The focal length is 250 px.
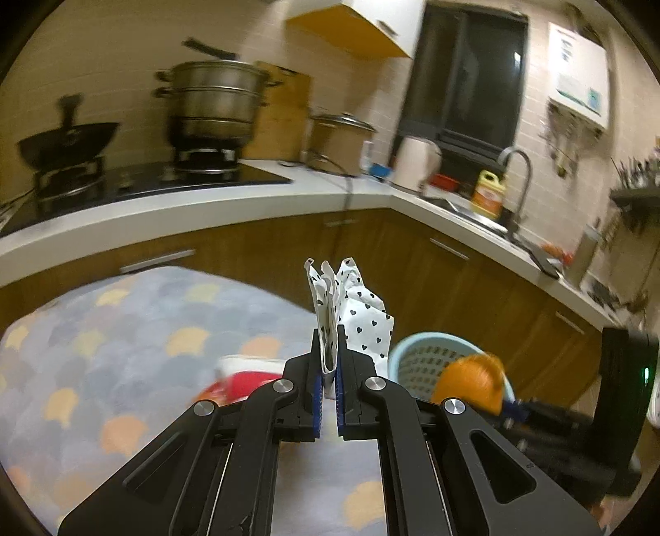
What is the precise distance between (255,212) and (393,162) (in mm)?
1184

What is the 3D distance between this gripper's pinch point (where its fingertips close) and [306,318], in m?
0.237

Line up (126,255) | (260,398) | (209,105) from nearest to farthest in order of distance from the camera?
1. (260,398)
2. (126,255)
3. (209,105)

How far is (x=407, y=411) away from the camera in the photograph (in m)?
0.066

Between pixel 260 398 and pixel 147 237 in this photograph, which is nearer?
pixel 260 398

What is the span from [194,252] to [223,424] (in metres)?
0.440

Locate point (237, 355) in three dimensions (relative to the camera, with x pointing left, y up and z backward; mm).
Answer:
(101, -89, -254)

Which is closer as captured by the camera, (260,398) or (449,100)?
(260,398)

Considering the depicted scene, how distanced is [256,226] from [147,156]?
1.994ft

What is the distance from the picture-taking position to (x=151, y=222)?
1.078ft

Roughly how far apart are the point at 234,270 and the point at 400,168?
0.801 m

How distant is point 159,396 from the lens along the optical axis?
19.7 centimetres

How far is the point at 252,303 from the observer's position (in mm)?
359

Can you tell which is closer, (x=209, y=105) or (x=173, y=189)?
(x=173, y=189)

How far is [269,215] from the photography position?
517 millimetres

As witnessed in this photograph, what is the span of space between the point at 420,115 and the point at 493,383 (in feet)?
5.223

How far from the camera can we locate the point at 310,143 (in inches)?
36.55

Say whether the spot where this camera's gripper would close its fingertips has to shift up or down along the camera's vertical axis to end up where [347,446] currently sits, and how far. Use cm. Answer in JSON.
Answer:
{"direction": "down", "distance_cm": 13.8}

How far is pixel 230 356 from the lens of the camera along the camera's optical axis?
0.251 m

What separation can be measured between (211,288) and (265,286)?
0.278 m

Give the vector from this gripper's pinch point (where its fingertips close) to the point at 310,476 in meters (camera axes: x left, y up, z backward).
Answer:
(0.018, -0.150, -0.047)

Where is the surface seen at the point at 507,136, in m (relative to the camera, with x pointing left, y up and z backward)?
(-0.933, 0.722, -0.942)

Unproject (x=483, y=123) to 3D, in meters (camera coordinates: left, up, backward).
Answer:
(-0.835, 0.822, -1.020)

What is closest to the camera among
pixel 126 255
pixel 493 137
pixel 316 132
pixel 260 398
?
pixel 260 398

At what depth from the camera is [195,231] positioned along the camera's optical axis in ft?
1.354

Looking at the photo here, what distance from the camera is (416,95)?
124.5cm

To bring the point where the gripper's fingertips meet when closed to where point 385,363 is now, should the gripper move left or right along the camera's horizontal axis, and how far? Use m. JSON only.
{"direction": "right", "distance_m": 0.034}
